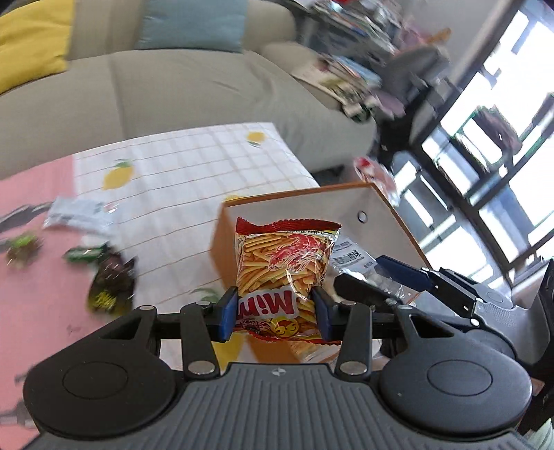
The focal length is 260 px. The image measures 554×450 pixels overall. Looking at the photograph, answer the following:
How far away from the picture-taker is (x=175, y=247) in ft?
1.19

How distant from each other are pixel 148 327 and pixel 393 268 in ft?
0.61

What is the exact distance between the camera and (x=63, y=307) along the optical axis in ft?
0.80

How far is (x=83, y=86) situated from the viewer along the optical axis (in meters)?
0.49

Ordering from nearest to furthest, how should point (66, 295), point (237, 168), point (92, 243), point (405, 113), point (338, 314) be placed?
1. point (338, 314)
2. point (66, 295)
3. point (92, 243)
4. point (237, 168)
5. point (405, 113)

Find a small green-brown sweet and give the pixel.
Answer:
[23,246]

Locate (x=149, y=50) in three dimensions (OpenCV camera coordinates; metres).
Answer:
(-0.493, -0.694, 0.715)

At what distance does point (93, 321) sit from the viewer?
256 mm

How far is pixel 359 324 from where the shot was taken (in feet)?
0.28

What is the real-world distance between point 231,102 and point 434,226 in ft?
6.23

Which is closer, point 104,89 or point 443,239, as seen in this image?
point 104,89

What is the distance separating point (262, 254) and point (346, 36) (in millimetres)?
1593

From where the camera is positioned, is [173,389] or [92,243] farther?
[92,243]

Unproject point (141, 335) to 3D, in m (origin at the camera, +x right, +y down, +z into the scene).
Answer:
(-0.045, 0.034, 0.071)

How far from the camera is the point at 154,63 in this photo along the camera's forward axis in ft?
2.13

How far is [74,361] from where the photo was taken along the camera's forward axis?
0.05 m

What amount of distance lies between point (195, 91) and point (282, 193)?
1.624 ft

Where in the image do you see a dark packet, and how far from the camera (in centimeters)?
(111, 280), 27.5 centimeters

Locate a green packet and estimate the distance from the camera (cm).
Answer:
(85,253), 28.2 cm

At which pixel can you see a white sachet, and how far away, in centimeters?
(76,215), 31.1 centimeters

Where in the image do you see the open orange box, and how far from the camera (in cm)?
(381, 222), 45.2 cm

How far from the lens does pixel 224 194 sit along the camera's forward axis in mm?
457
